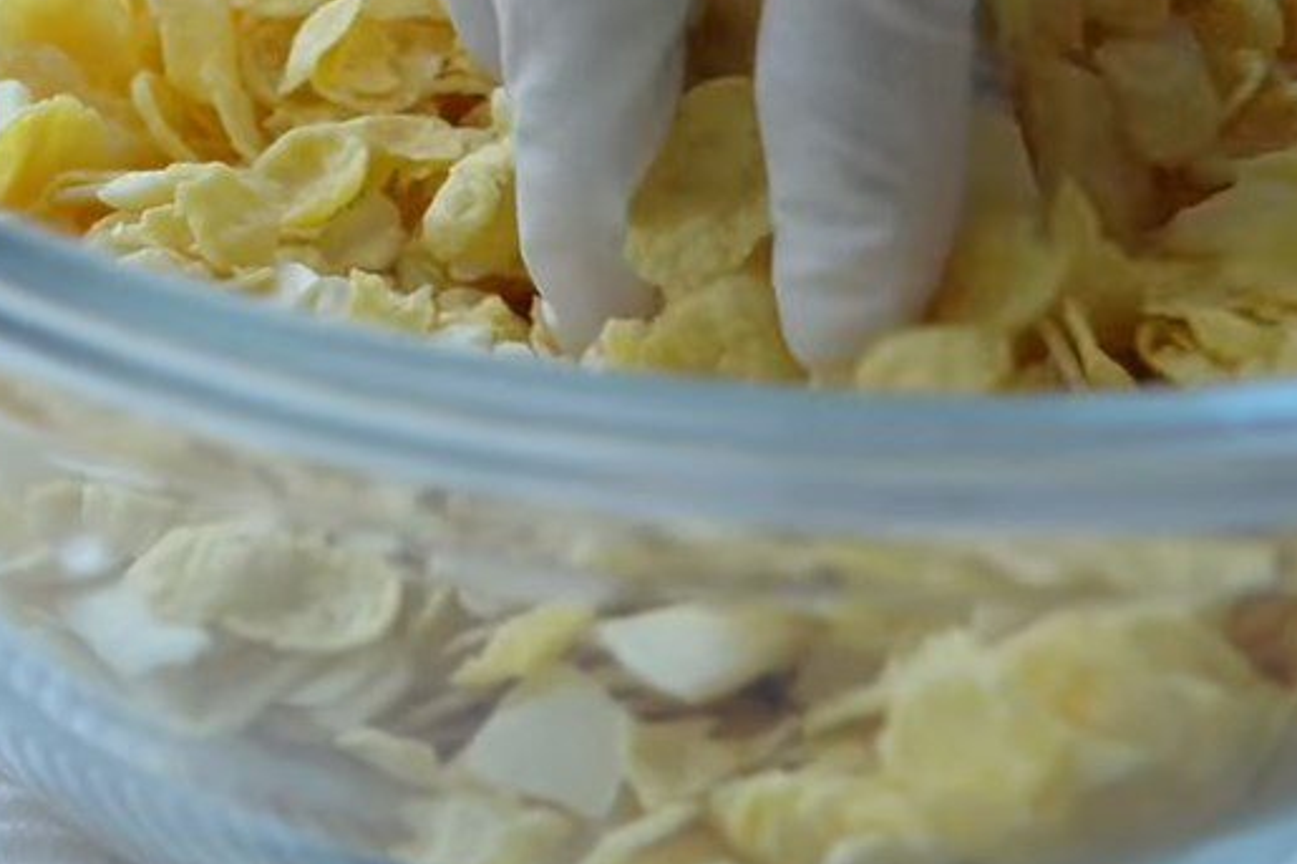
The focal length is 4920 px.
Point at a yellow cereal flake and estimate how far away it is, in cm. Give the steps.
Pixel: (268, 585)
Endpoints: (132, 568), (399, 605)
Size in the image = √((399 − 132)² + (605 − 568)²) = 270 px
Physical size ≈ 2.5 cm
Distance from the camera = focal length × physical size ÷ size in the image = 4920 × 2.5 ÷ 270 = 45.6 cm
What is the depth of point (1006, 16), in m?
0.519
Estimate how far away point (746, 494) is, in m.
0.413
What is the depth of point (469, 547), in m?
0.434
